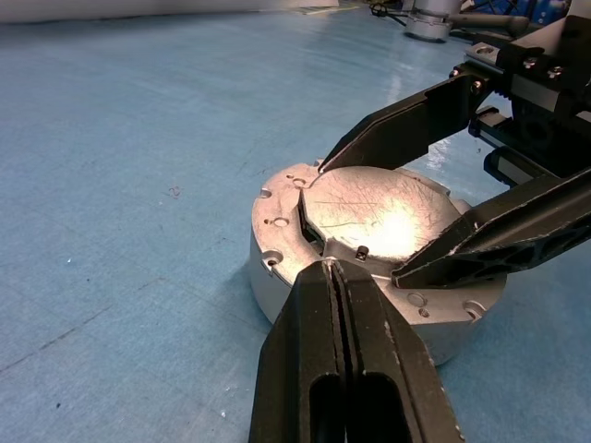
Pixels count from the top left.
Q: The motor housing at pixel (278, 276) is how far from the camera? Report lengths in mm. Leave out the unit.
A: 108
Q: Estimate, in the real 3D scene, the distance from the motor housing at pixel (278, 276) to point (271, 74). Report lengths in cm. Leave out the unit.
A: 33.4
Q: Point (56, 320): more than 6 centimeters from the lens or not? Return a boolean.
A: True
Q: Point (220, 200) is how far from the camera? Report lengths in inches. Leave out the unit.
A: 7.6
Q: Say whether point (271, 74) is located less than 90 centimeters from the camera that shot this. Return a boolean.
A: True
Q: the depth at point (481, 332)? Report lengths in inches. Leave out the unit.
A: 5.8
